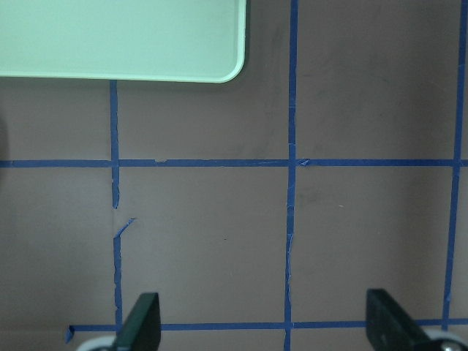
How big is the gap between the gripper tips and the tray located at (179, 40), in cm?
38.6 cm, roughly.
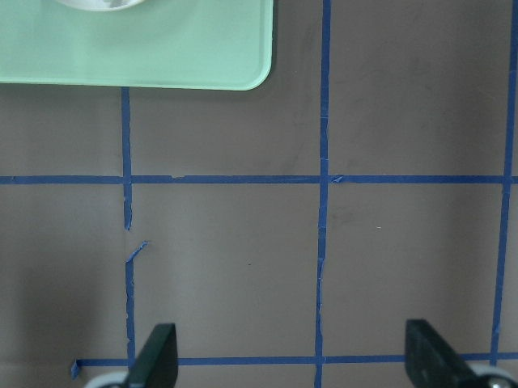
How big is the gap between the gripper tips and the tray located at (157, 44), in cm?
39.7 cm, roughly.
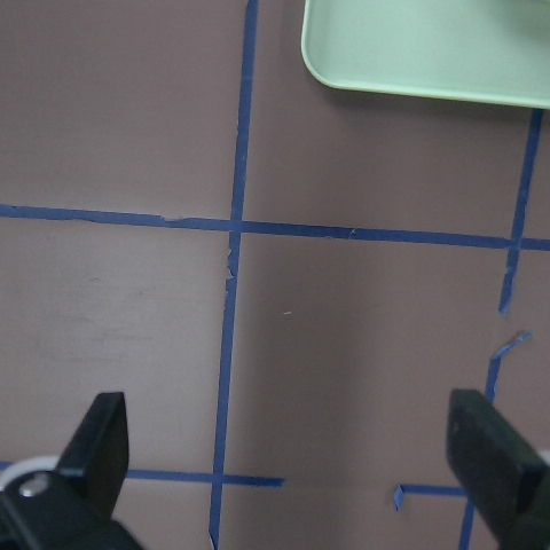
How big is the gap between the gripper tips and the tray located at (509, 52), in cm?
39.3 cm, roughly.
